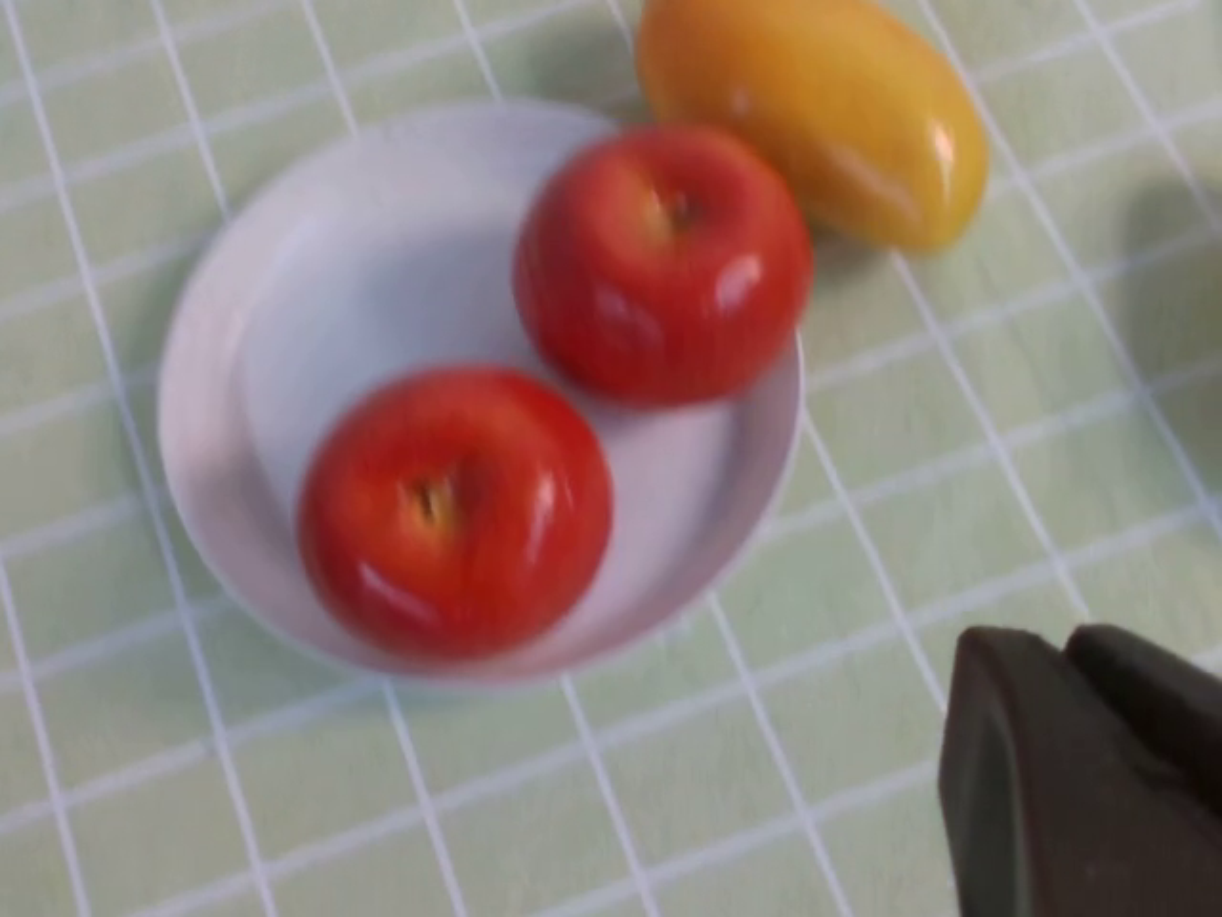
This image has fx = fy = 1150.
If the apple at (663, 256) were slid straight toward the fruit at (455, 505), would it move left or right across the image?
left
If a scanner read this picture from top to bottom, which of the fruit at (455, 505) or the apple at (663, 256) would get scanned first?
the apple
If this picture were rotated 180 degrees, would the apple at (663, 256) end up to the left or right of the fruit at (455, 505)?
left
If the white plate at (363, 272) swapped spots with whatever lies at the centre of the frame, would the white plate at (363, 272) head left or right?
right
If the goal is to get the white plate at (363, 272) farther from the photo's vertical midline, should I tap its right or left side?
right
